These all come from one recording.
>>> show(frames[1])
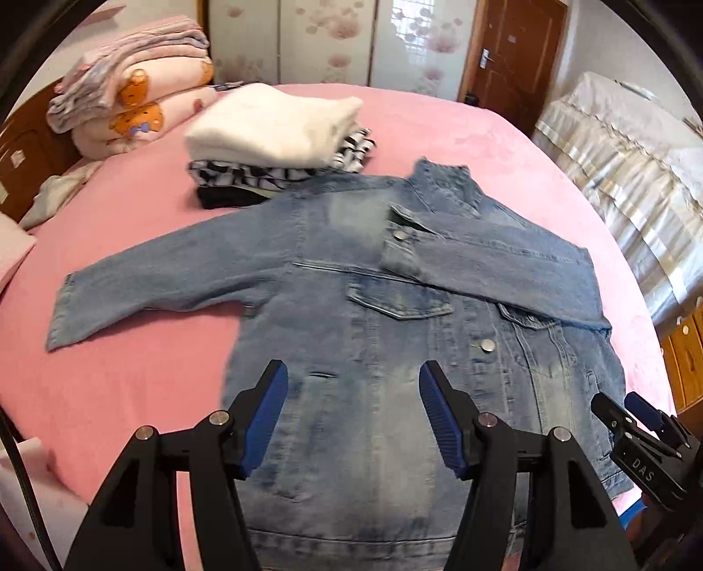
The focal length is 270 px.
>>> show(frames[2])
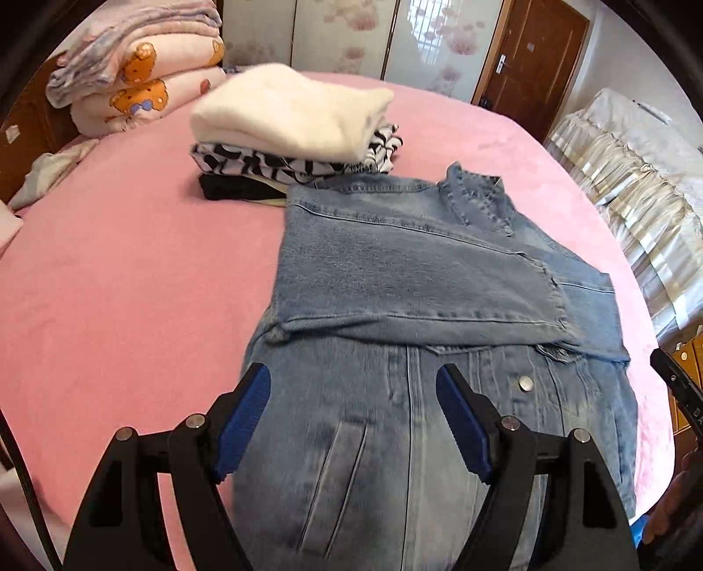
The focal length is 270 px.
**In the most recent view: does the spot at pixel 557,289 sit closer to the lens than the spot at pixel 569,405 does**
No

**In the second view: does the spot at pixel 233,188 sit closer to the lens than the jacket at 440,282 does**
No

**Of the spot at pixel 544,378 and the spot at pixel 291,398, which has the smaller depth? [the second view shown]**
Between the spot at pixel 544,378 and the spot at pixel 291,398, the lens is nearest to the spot at pixel 291,398.

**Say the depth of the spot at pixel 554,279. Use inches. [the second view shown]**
From the lens, the spot at pixel 554,279 is about 13.4 in away.

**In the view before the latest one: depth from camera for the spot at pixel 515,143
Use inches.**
The camera is separated from the spot at pixel 515,143 by 30.1 in.

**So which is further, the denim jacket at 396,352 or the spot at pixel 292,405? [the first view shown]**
Comparing the denim jacket at 396,352 with the spot at pixel 292,405, the object at greater depth is the denim jacket at 396,352.

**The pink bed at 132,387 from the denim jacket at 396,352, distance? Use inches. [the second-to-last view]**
The 3D distance between the pink bed at 132,387 and the denim jacket at 396,352 comes to 12.0 in.

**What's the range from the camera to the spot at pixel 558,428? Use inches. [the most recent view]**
Looking through the camera, the spot at pixel 558,428 is about 8.2 in away.

